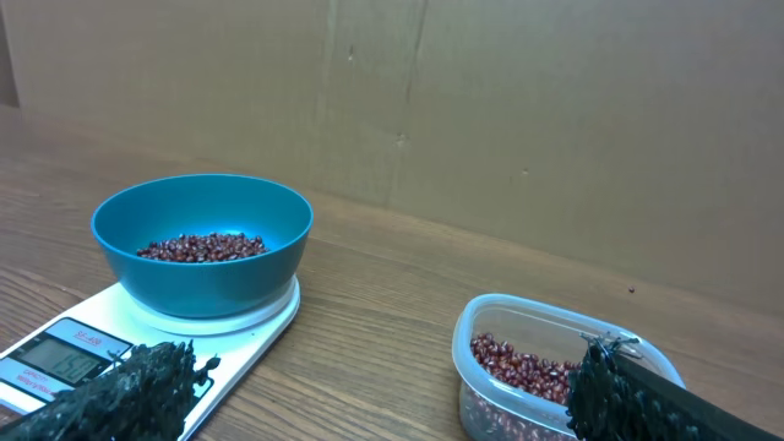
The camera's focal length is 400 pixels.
Measure the gap from the fingertips to the scale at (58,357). A rough figure will do.
=> ~0.30 m
how far do the fingers have to go forward to get to the teal bowl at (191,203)
A rough figure will do.
=> ~0.29 m
What direction, left or right, puts the gripper in line with the teal bowl?
=> left
